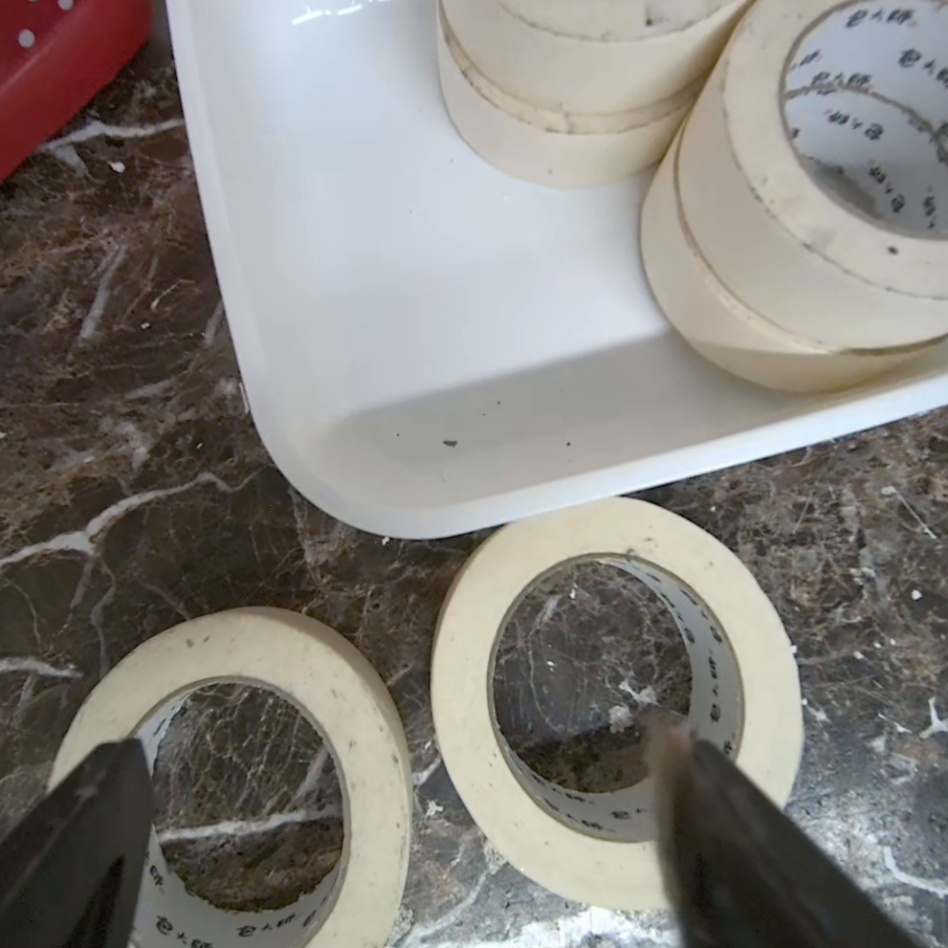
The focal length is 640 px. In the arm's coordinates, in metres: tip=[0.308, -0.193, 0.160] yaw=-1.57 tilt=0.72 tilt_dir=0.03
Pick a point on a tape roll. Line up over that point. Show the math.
Tape roll: at (323, 936)
Going straight down, the gripper lands at: (416, 657)
Gap right in the image ≈ -0.028 m
Gap up in the image ≈ -0.071 m
Image right, in the arm's axes = (cos(yaw), sin(yaw)) = (cos(-1.57), sin(-1.57)) = (0.001, -1.000)
Image up, in the arm's axes = (-sin(yaw), cos(yaw)) = (1.000, 0.001)
Move = gap right · image right + gap up · image up = -0.028 · (0.001, -1.000) + (-0.071) · (1.000, 0.001) = (-0.071, 0.028) m
New position = tip + move = (0.308, -0.193) + (-0.071, 0.028) = (0.237, -0.165) m
Distance to move = √((-0.071)² + 0.028²) = 0.076 m
Lined up before moving (within 0.02 m)? 0.076 ≥ 0.02, so no
